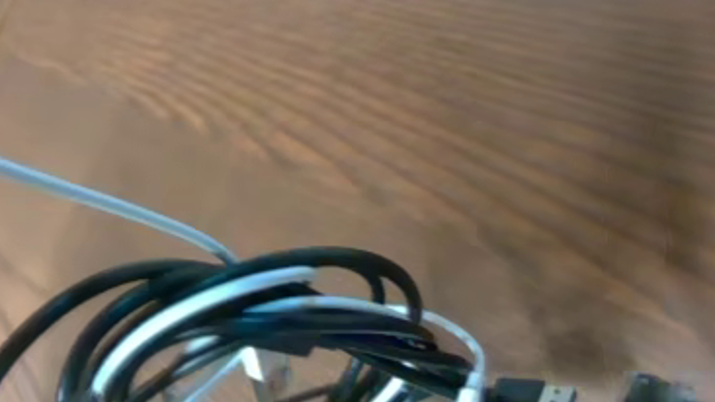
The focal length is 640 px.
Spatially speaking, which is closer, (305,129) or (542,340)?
(542,340)

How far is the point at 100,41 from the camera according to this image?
2.085ft

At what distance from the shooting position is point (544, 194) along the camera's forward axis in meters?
0.314

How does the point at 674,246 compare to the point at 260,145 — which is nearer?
the point at 674,246

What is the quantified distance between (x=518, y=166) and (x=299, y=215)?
0.145 metres

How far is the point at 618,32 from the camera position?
31.8 cm

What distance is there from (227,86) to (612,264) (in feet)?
1.046

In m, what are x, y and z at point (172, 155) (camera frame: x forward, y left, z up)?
(0.504, 0.147, 0.036)

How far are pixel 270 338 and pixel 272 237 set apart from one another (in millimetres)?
243

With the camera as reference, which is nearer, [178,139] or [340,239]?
[340,239]

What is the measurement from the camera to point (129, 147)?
0.544 meters

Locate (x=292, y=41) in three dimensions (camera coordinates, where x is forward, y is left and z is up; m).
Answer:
(0.461, 0.047, 0.115)

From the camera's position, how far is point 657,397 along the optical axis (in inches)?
3.48

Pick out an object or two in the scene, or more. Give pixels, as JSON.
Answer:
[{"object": "black cable", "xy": [215, 285]}, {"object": "white cable", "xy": [180, 309]}, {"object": "black USB plug", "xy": [542, 399]}]

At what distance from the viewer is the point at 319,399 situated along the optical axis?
1.157ft

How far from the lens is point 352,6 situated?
43.5cm

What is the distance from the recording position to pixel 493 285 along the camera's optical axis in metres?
0.314

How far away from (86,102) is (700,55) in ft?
1.738
